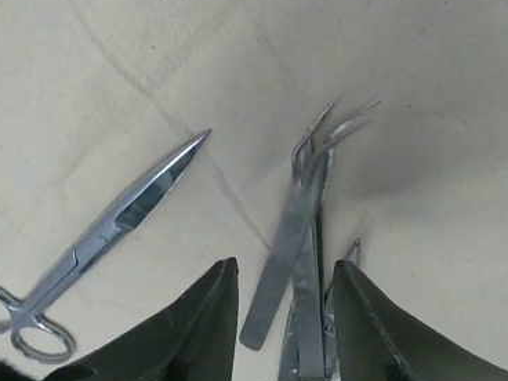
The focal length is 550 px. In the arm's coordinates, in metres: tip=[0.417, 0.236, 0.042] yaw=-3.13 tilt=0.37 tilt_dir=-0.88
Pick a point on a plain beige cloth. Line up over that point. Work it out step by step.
Plain beige cloth: at (47, 26)
Spot straight below the gripper: (305, 221)
Offset right in the image ≈ -0.071 m
Offset up in the image ≈ 0.057 m
Image right, in the arm's axes = (cos(yaw), sin(yaw)) = (cos(-3.13), sin(-3.13)) = (-1.000, -0.012)
Image up, in the arm's axes = (-sin(yaw), cos(yaw)) = (0.012, -1.000)
Move = offset right × image right + offset up × image up = -0.071 × (-1.000, -0.012) + 0.057 × (0.012, -1.000) = (0.072, -0.056) m
Target = tip + move = (0.417, 0.236) + (0.072, -0.056) = (0.489, 0.180) m
Length of the move = √(0.072² + (-0.056)²) = 0.091 m
Lined up already (within 0.02 m)? 0.091 ≥ 0.02, so no
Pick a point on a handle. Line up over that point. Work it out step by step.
Handle: at (10, 303)
Spot straight below the gripper: (305, 221)
Offset right in the image ≈ -0.125 m
Offset up in the image ≈ -0.061 m
Image right, in the arm's axes = (cos(yaw), sin(yaw)) = (cos(-3.13), sin(-3.13)) = (-1.000, -0.012)
Image up, in the arm's axes = (-sin(yaw), cos(yaw)) = (0.012, -1.000)
Move = offset right × image right + offset up × image up = -0.125 × (-1.000, -0.012) + (-0.061) × (0.012, -1.000) = (0.124, 0.062) m
Target = tip + move = (0.417, 0.236) + (0.124, 0.062) = (0.541, 0.298) m
Length of the move = √(0.124² + 0.062²) = 0.139 m
Lined up already (within 0.02 m)? 0.139 ≥ 0.02, so no
